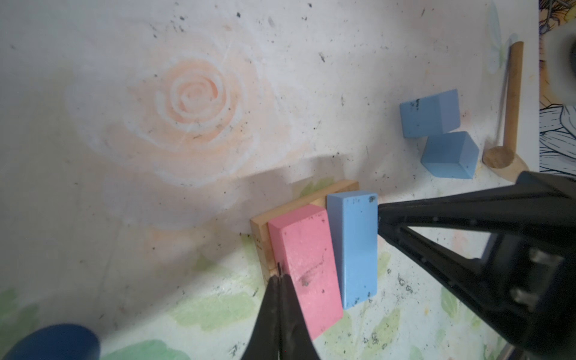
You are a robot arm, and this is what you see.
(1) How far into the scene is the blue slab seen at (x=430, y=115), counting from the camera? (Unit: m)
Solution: 0.158
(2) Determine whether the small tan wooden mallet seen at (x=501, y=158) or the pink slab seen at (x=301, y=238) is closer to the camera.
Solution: pink slab
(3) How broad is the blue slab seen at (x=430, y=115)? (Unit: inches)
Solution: 1.1
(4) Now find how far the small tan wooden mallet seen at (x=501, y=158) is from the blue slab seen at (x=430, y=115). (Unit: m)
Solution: 0.171
